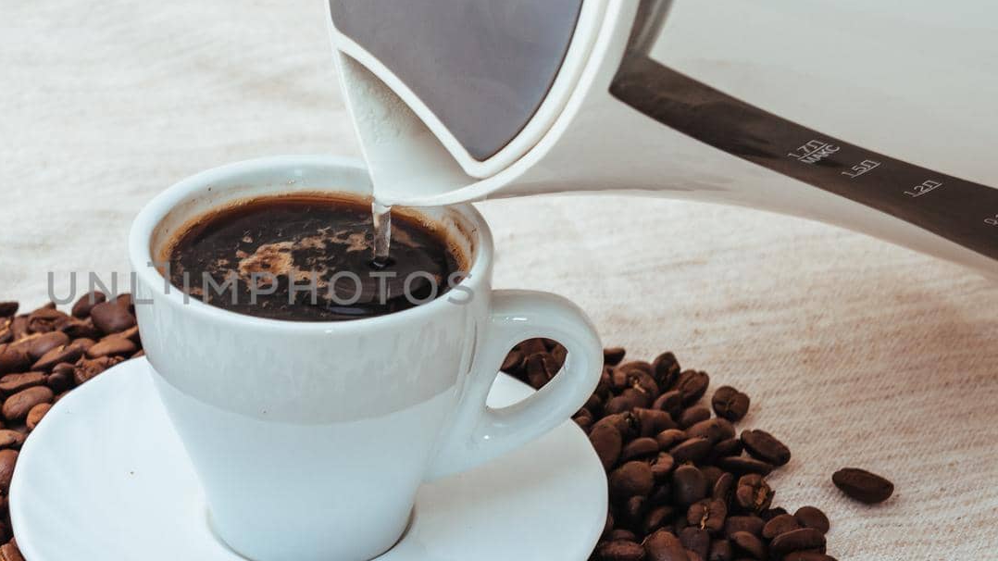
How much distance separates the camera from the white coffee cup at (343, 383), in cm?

Roughly 45.8 cm

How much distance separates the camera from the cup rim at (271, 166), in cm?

Roughly 51.8 cm

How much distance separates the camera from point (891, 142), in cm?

Roughly 43.8 cm

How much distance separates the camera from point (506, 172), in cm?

Roughly 43.5 cm

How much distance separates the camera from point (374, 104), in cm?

Roughly 49.6 cm

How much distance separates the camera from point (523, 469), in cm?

Roughly 51.7 cm

